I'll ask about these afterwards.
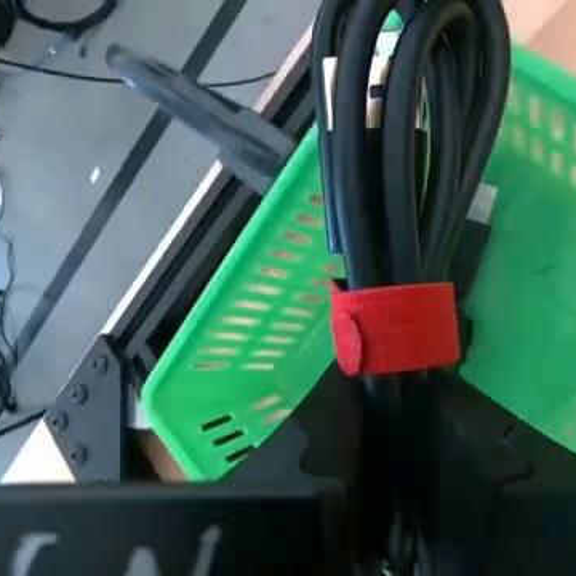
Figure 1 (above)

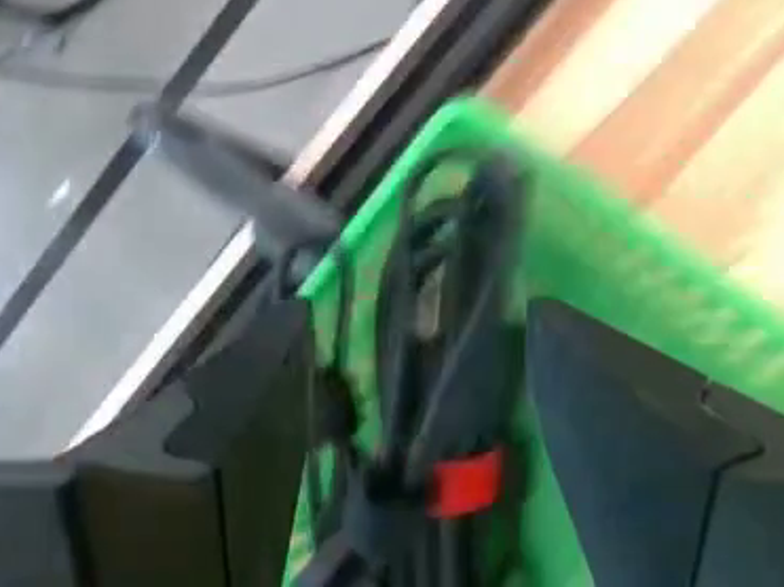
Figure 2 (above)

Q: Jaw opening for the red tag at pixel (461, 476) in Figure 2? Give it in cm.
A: 1.6 cm.
